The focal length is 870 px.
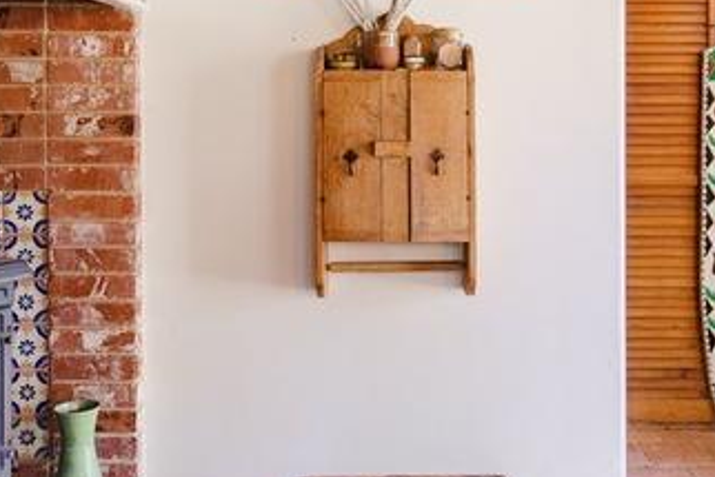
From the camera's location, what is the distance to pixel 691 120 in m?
3.20

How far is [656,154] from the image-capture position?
3.22 metres

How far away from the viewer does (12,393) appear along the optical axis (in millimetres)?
2307

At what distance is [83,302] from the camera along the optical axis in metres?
2.27

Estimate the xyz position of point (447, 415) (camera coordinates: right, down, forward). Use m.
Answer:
(0.24, 0.45, 2.31)

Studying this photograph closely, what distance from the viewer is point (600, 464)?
2289mm

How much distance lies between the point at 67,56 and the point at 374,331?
104cm

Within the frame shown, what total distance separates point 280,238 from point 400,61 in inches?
21.7

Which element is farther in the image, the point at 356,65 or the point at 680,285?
the point at 680,285

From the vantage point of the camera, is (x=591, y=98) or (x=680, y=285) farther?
(x=680, y=285)

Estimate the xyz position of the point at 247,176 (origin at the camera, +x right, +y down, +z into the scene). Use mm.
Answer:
(-278, -167, 2260)

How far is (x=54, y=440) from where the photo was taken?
2.34m

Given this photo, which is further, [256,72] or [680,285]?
[680,285]

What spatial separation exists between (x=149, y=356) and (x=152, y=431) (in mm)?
194

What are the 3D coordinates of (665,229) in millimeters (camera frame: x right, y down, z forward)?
(1165, -39, 3258)

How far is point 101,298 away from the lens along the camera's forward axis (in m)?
2.27

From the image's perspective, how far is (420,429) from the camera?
2321mm

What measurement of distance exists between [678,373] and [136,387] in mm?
2046

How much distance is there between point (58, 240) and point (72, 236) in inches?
1.4

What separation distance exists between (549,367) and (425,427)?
355 mm

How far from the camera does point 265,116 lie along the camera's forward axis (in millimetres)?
2236
